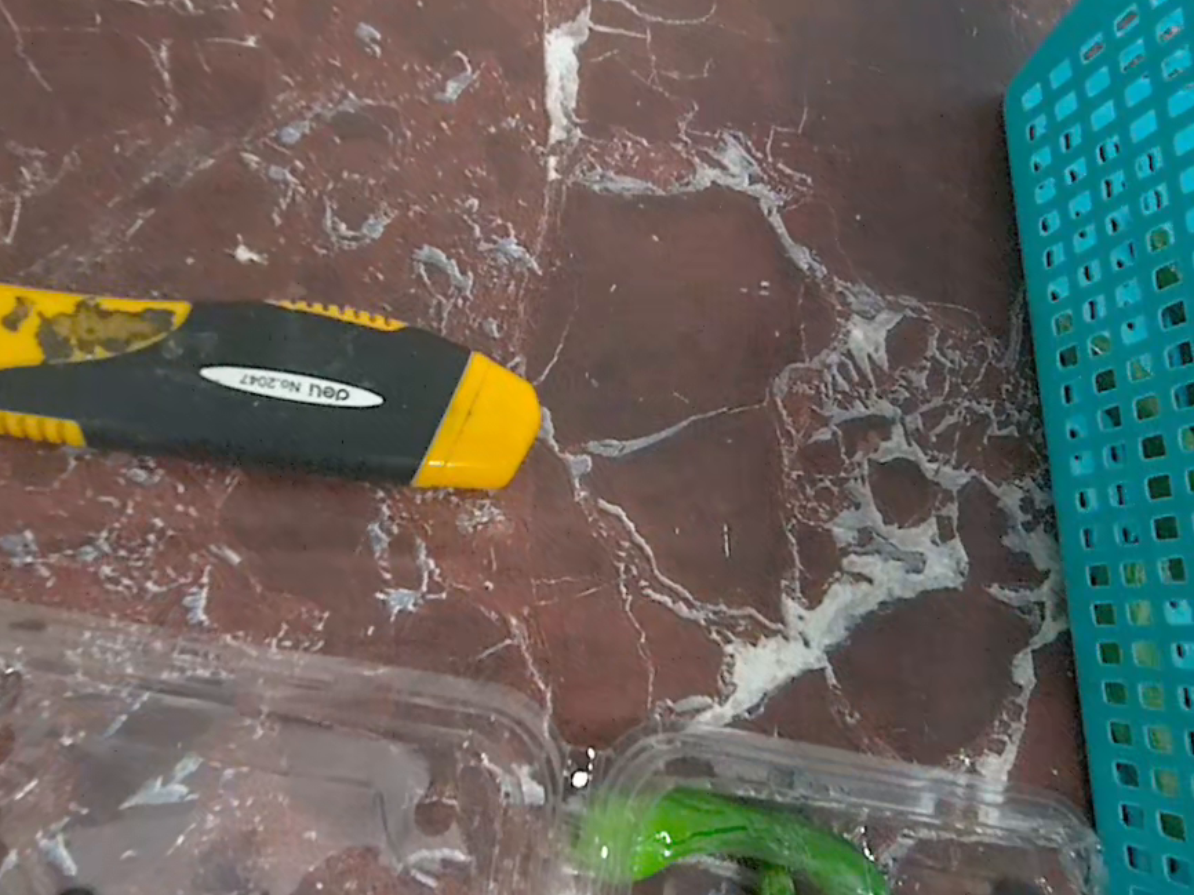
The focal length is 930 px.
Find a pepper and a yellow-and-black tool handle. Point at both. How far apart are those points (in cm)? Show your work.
Pepper: at (695, 823), depth ≈ 23.5 cm
Yellow-and-black tool handle: at (309, 386), depth ≈ 20.0 cm
Offset in the image plane ≈ 13.7 cm
Depth offset = 23.5 − 20.0 = 3.5 cm
Distance = √(offset in the image plane² + depth offset²) = √(13.7² + 3.5²) = 14.1 cm
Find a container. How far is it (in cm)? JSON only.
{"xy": [309, 818], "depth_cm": 20.3}
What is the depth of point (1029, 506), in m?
0.302
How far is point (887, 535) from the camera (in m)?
0.278
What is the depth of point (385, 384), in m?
0.206
